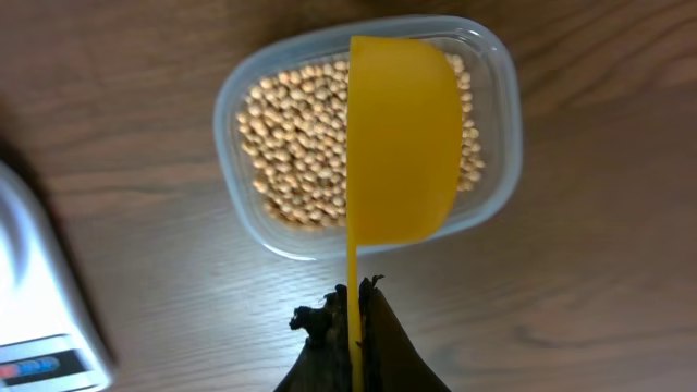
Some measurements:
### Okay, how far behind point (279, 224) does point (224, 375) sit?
Roughly 9.3 cm.

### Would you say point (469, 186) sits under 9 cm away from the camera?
No.

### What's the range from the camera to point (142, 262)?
Roughly 26.7 cm.

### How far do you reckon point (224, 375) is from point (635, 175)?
Roughly 37.9 cm.

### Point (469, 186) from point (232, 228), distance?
Roughly 17.1 cm.

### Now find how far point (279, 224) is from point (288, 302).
Roughly 10.7 cm.

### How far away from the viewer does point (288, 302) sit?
Roughly 28.6 cm.

